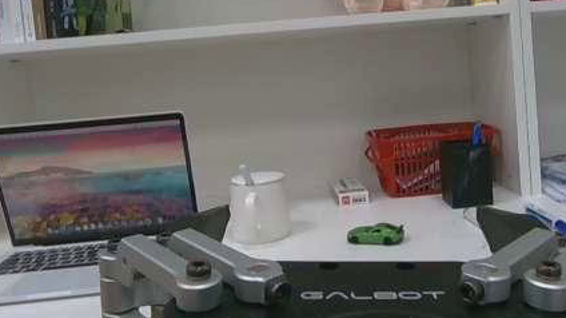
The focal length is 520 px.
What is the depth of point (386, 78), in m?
1.161
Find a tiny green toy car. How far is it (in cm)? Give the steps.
Position in the image: (383, 233)
Opposite edges: (347, 234), (403, 234)
Span in pixels = 403 - 347 = 56 px
Actual span ≈ 8.1 cm
Depth = focal length · actual span / span in pixels = 520 · 8.1 / 56 = 75.2 cm
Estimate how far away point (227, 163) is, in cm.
115.1
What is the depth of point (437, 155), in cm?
99.1
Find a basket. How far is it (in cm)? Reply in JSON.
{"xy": [405, 152], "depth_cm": 99.0}
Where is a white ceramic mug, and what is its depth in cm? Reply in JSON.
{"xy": [259, 206], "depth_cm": 79.3}
